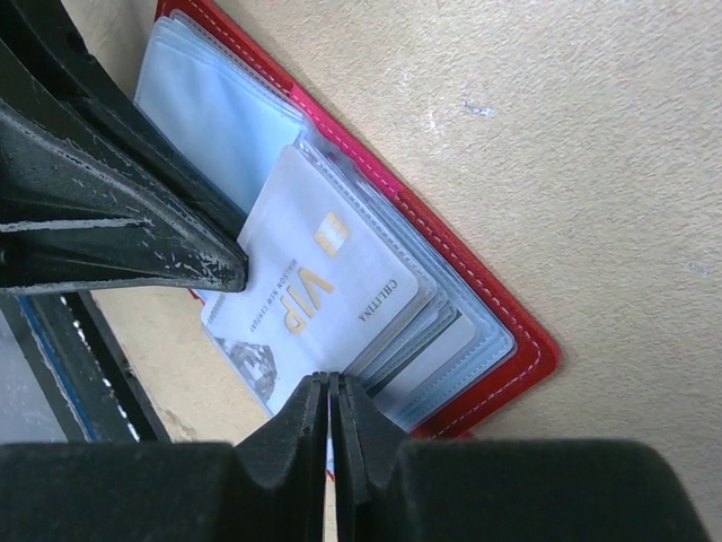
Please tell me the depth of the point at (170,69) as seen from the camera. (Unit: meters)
0.157 meters
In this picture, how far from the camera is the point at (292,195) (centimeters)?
13.9 centimeters
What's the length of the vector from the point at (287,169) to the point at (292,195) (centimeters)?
0.7 centimeters
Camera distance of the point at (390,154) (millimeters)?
130 millimeters
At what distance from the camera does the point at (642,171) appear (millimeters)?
98 millimeters
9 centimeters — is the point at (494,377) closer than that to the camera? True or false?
False
